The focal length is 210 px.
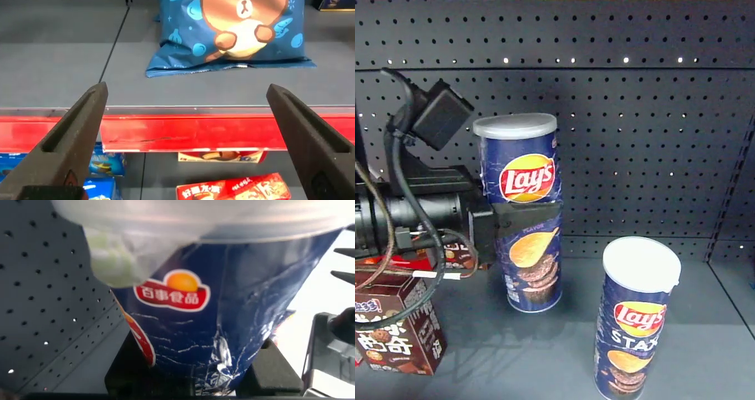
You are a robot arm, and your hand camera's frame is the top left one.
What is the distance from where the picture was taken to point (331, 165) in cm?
7.3

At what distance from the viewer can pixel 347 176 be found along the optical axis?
6.8 cm

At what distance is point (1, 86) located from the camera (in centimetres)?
23.2

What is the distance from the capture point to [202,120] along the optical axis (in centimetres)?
20.7

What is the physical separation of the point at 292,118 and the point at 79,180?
0.10 meters

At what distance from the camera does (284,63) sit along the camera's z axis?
26.6 centimetres

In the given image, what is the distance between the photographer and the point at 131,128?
20.9 centimetres

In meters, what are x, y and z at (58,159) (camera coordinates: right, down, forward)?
(-0.041, 0.020, 0.071)

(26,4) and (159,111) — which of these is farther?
(26,4)

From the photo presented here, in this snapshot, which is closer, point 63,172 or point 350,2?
point 63,172

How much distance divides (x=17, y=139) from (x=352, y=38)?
47.9cm

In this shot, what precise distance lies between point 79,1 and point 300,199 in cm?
71.0

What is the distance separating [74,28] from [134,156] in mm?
405

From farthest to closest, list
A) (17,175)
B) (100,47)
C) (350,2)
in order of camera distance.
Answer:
(350,2) > (100,47) > (17,175)

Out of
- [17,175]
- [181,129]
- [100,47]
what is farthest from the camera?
[100,47]

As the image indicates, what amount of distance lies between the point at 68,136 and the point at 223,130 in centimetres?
15.9

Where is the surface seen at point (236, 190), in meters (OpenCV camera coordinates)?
(0.130, 0.197, 0.456)

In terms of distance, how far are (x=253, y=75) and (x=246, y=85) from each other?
2.3 cm

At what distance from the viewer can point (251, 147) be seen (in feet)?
0.73

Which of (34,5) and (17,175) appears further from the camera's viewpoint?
(34,5)

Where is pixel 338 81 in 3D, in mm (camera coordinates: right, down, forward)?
(192, -22, 246)

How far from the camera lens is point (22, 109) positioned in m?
0.21

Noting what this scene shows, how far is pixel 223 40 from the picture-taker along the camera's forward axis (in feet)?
0.75
